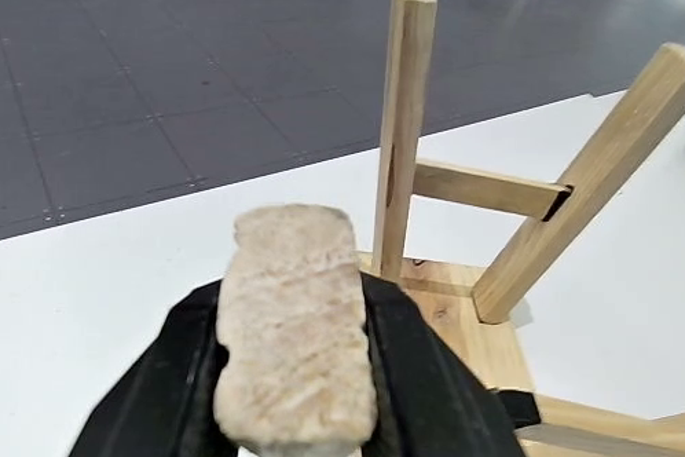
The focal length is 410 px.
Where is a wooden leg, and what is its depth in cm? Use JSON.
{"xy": [673, 80], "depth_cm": 20.7}
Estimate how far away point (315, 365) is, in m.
0.062
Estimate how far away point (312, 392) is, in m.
0.060
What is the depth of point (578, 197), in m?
0.260
